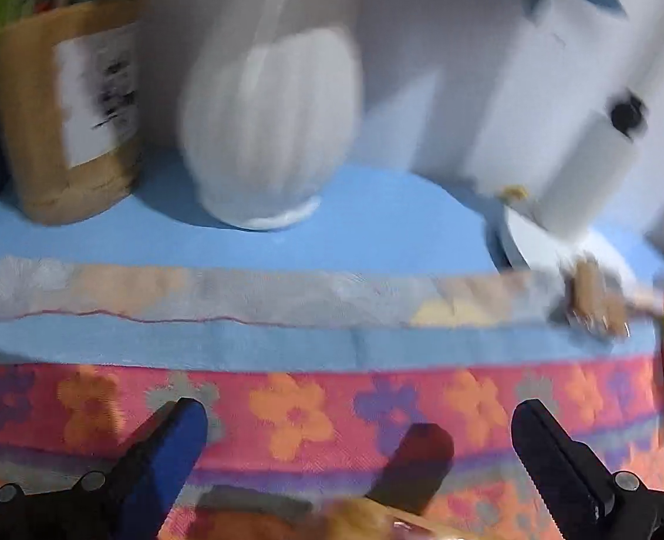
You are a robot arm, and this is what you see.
Q1. Need depth of the small wrapped snack at (593, 301) from the camera.
1. 77cm
2. 18cm
3. 29cm
4. 47cm
A1. 2

Q2. Give the depth of the white vase at (269, 130) relative to the camera.
1. 33cm
2. 7cm
3. 15cm
4. 3cm
A2. 3

Q3. Let me know the depth of point (641, 439).
1. 14cm
2. 9cm
3. 6cm
4. 4cm
A3. 1

Q4. How much farther than point (64, 123) is point (584, 332) from the camera?
1. 7cm
2. 4cm
A4. 2

Q5. Point (404, 483) vs the brown pen holder at (70, 113): is the first one nearer the camera?
1. No
2. Yes
A5. 2

Q6. Give me the depth of the floral cloth at (293, 412).
1. 6cm
2. 12cm
A6. 2

